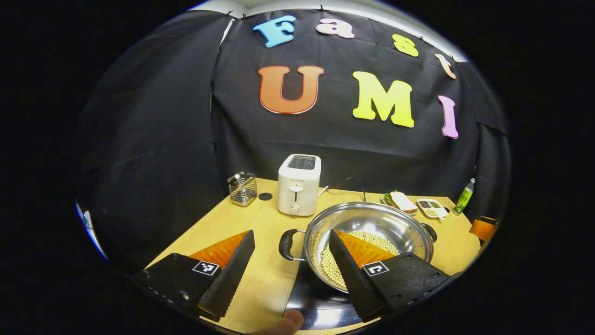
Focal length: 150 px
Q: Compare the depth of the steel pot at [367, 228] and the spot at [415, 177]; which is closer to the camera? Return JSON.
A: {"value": "steel pot at [367, 228]"}
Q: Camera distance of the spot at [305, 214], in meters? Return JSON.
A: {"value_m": 0.428}
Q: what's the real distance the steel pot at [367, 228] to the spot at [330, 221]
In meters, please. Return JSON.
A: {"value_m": 0.105}
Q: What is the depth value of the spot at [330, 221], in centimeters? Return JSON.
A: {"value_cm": 27.8}
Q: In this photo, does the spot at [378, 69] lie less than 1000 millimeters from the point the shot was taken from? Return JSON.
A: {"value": true}
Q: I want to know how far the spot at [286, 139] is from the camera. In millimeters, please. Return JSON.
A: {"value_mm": 676}
